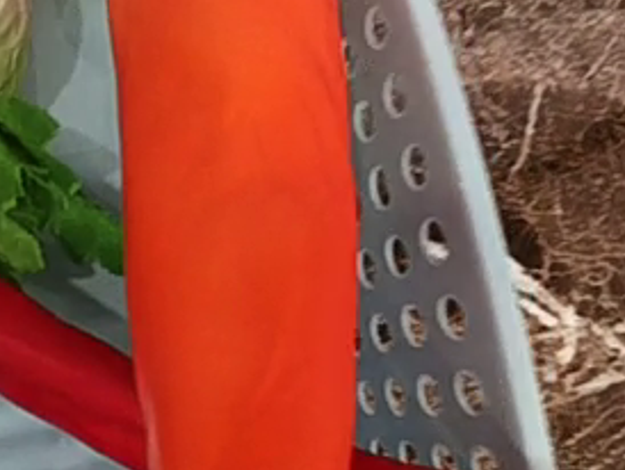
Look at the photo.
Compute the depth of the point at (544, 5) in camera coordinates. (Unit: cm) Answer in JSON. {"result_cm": 26}
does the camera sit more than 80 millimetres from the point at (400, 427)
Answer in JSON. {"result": true}
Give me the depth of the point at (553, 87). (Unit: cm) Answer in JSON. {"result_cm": 25}
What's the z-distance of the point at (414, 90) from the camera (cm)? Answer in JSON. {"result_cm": 15}
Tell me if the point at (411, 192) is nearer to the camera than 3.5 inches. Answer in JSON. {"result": false}
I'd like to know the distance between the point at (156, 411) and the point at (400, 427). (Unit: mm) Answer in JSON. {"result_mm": 89}
